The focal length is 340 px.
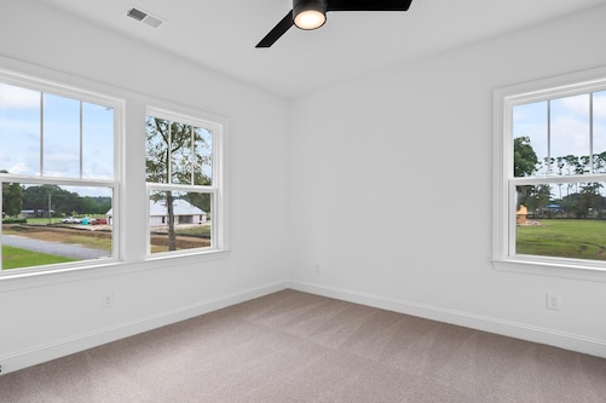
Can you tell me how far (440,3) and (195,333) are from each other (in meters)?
3.47

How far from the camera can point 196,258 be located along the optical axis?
362 centimetres

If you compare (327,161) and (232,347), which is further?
(327,161)

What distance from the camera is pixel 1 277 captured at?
2.32m

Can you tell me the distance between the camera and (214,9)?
2.67m

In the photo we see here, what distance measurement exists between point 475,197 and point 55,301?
378cm

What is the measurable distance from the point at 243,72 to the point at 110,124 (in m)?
1.58

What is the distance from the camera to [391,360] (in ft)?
8.59

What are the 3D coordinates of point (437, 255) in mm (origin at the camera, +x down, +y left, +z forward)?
(566, -1382, 3526)

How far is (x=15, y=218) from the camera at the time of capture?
248 cm

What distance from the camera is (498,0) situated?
264 cm

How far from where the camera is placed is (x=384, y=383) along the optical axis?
228 cm

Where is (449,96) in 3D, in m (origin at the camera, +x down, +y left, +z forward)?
(-1.06, -1.48, 3.48)

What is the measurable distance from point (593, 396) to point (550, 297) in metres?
0.92

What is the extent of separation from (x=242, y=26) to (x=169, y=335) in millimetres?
2830

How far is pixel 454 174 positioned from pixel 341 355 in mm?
2066

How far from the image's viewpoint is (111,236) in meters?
3.04

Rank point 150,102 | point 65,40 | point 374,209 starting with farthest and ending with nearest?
point 374,209 > point 150,102 > point 65,40

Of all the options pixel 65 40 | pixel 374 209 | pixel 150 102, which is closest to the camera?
pixel 65 40

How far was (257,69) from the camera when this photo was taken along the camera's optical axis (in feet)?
12.5

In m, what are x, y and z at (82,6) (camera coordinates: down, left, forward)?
(-1.51, 1.72, 2.58)

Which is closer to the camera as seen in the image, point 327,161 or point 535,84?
point 535,84

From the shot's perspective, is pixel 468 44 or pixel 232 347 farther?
pixel 468 44
